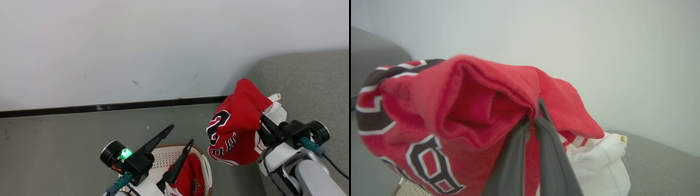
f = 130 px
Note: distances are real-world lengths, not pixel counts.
Measure the spot at pixel (x=623, y=121) to the spot at pixel (x=545, y=50), straight line. Best guess: 39.7 centimeters.
Measure the spot at pixel (x=641, y=21) to the spot at pixel (x=627, y=122), straight line. Best guess: 33.7 centimeters.
Measure the spot at pixel (x=576, y=74) to the spot at pixel (x=657, y=111), straight line. Best guess: 28.8 centimeters.
